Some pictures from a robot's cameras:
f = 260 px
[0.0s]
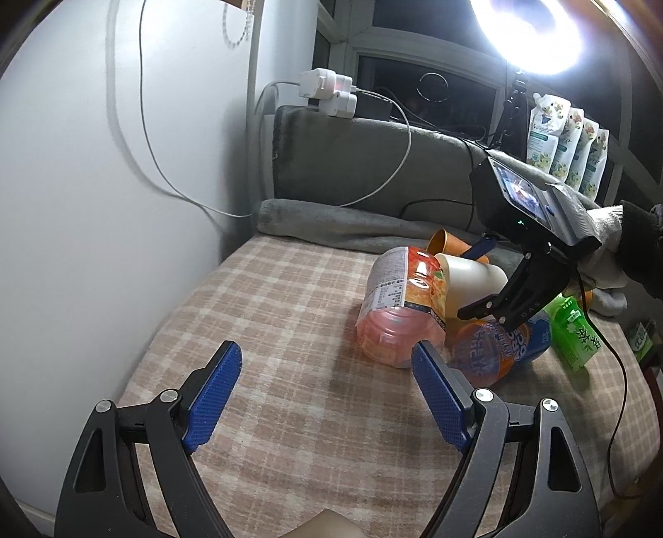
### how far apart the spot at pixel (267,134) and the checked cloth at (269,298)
~261 millimeters

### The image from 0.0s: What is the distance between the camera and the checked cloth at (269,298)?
I'd estimate 279 millimeters.

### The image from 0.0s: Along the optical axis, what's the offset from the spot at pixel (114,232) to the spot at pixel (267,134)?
Around 167 millimeters deeper.

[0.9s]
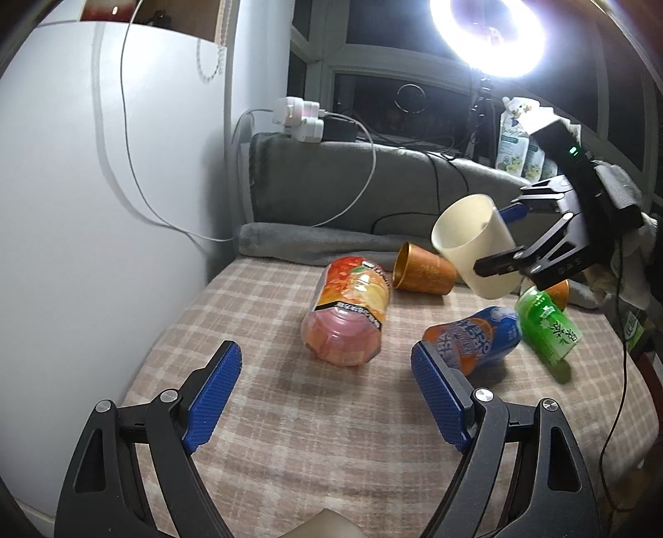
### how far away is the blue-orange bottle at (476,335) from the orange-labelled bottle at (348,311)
I get 129 millimeters.

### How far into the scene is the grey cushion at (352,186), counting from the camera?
Its depth is about 388 millimeters.

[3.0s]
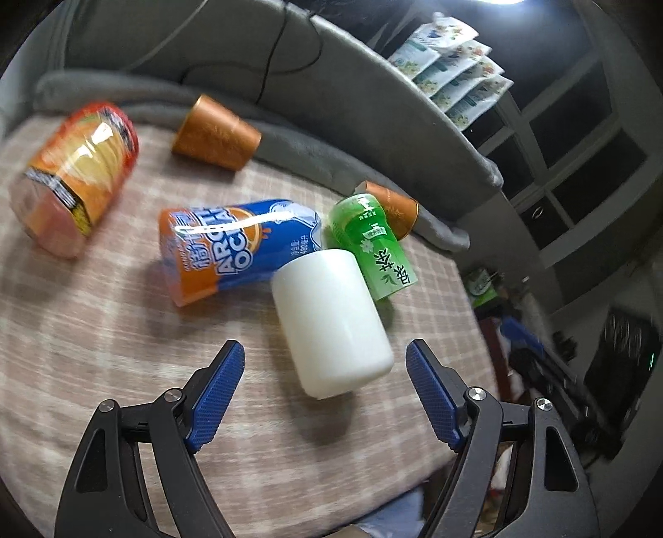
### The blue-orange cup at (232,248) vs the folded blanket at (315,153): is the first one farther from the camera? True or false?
false

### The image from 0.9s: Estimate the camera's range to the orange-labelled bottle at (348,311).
It's 211 millimeters away.

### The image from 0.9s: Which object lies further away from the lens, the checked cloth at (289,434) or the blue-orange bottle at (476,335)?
The blue-orange bottle is more distant.

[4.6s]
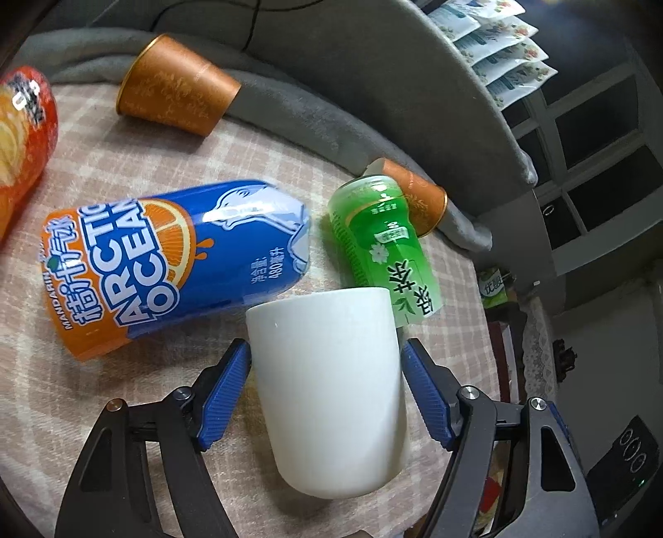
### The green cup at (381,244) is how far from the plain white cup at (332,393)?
roughly 119 millimeters

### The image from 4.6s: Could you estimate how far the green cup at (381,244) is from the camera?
It's about 177 millimeters away.

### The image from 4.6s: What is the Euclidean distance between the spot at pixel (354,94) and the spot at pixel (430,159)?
They're about 146 millimeters apart.

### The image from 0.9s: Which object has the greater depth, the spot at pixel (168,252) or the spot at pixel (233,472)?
the spot at pixel (168,252)

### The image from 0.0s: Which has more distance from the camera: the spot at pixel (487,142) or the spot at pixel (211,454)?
The farther one is the spot at pixel (487,142).

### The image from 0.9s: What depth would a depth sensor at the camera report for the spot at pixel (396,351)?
About 268 millimeters from the camera.

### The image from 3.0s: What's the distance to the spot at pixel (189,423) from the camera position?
60 millimeters.

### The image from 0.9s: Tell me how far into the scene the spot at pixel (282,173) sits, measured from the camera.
399 millimeters or so.

